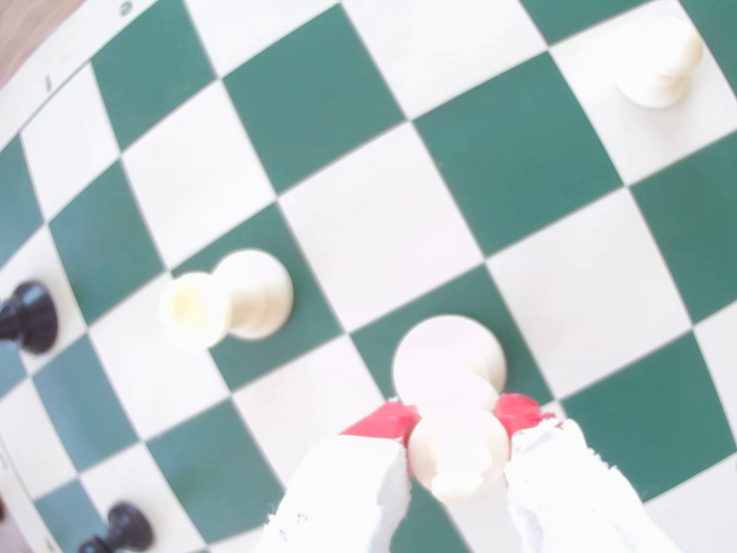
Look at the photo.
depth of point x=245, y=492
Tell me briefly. It's 0.161 metres away.
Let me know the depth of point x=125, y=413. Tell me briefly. Point x=125, y=413 sits about 0.169 metres away.
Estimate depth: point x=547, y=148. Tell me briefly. Maybe 0.135 metres.
